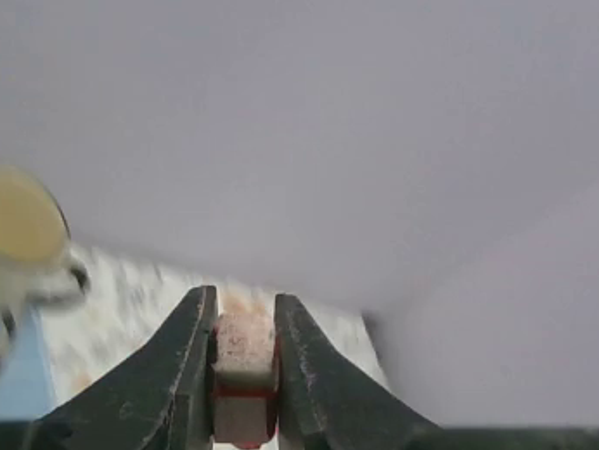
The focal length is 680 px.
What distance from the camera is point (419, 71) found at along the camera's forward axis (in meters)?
0.606

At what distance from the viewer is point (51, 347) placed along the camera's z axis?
1.686ft

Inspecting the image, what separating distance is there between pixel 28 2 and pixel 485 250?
0.652 metres

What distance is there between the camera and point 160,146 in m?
0.581

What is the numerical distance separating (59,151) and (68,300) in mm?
123

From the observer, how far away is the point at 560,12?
1.965 ft

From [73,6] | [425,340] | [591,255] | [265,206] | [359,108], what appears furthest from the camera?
[425,340]

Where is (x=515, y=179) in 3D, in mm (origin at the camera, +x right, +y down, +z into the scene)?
(250, -53, 809)

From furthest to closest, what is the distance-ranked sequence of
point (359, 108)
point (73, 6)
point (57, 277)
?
1. point (359, 108)
2. point (57, 277)
3. point (73, 6)

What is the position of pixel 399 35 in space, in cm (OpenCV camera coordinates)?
(8.1, -15.5, 56.1)

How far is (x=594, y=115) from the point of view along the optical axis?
2.459 ft

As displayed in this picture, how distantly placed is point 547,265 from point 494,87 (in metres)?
0.281

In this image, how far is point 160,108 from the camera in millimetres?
544

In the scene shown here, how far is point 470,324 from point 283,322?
31.62 inches

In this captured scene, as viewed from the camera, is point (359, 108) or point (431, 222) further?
point (431, 222)

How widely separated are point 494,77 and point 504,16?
7.4 cm

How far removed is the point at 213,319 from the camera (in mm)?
127

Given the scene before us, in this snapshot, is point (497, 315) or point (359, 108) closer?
point (359, 108)

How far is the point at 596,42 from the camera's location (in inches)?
25.46

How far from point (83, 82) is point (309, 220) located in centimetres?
31.4

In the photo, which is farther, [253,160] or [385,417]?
[253,160]

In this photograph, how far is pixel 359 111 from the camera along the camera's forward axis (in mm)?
626

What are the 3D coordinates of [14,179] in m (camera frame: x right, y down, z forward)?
(-0.205, -0.033, 0.475)
